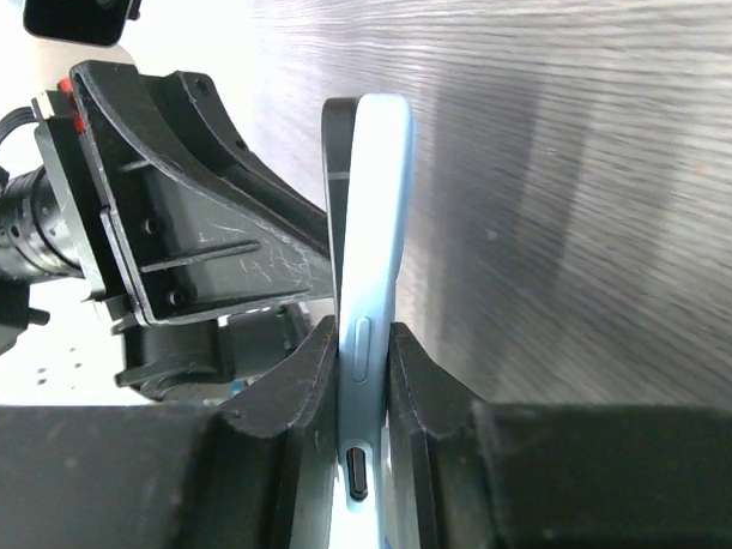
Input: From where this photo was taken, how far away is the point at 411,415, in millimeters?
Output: Depth: 76 millimeters.
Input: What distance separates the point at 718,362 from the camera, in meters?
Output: Around 0.09 meters.
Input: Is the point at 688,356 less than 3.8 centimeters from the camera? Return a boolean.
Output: False
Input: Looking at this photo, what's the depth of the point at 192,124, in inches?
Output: That's 8 inches.
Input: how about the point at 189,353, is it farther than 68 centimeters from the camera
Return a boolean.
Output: False
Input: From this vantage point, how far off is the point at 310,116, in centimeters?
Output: The camera is 34 centimeters from the point at 310,116.
